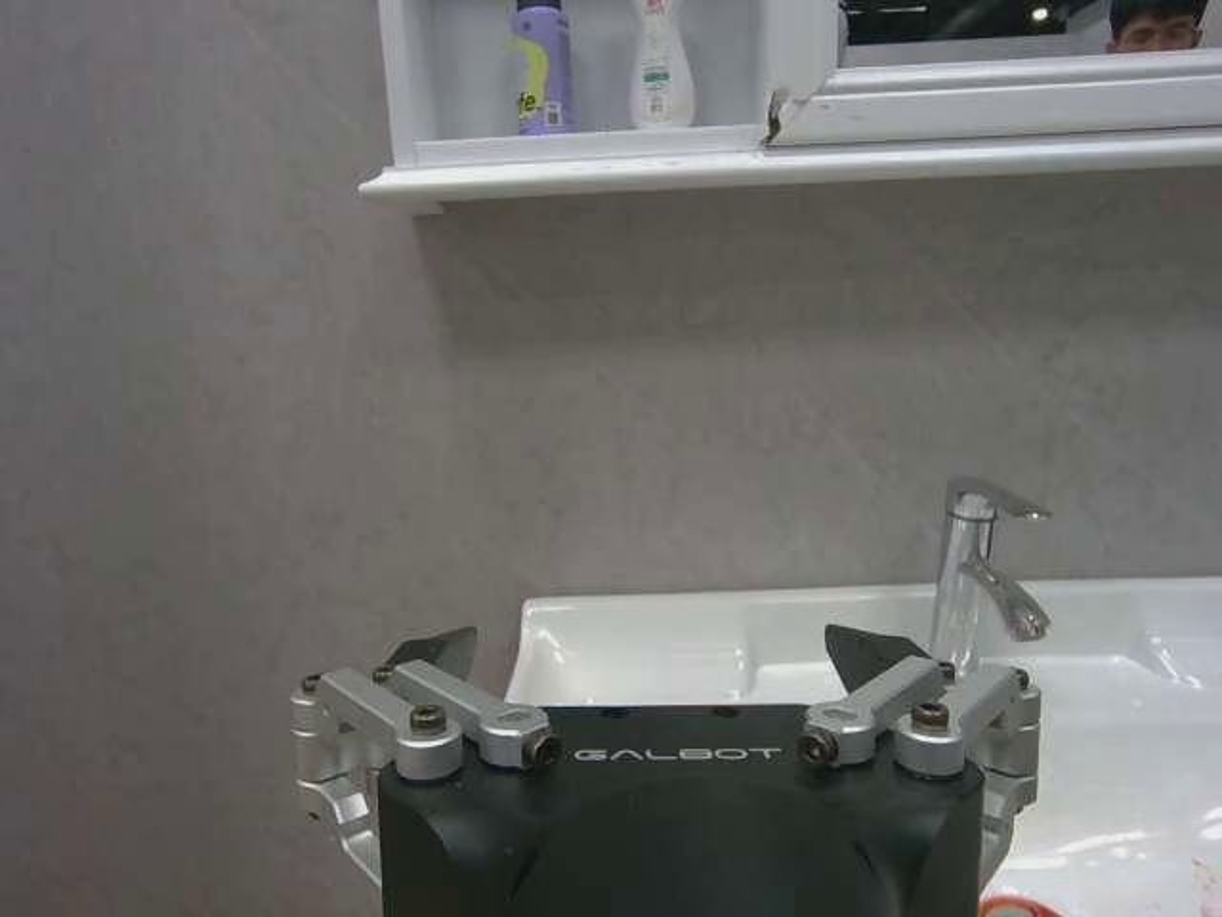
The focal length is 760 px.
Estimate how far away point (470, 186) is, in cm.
51.6
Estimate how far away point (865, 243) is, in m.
0.641
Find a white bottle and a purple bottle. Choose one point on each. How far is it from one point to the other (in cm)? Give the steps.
White bottle: pixel (663, 90), depth ≈ 54.2 cm
Purple bottle: pixel (545, 85), depth ≈ 55.8 cm
Difference across the image ≈ 8.8 cm
Depth difference = 55.8 - 54.2 = 1.6 cm
Total distance = √(difference across the image² + depth difference²) = √(8.8² + 1.6²) = 8.9 cm
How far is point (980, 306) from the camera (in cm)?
65.1
